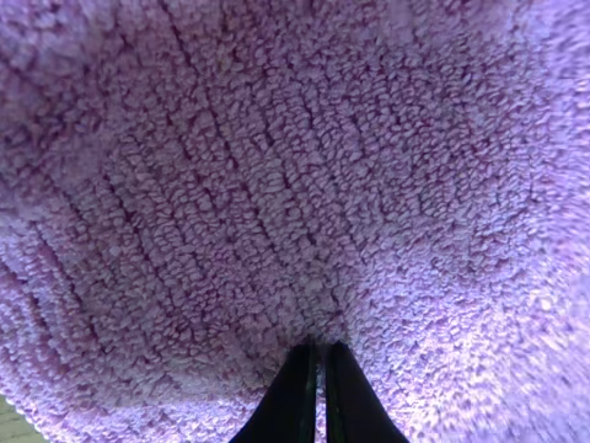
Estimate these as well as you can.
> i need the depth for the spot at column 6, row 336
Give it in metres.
It's 0.083 metres away.
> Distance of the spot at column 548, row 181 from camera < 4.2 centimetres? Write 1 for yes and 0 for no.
0
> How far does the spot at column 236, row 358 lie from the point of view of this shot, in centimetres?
Looks like 8.9 centimetres.
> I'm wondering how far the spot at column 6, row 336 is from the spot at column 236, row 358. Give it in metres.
~0.046 metres
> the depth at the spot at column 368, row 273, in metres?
About 0.087 metres.
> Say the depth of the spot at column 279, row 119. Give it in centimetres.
Its depth is about 7.5 centimetres.
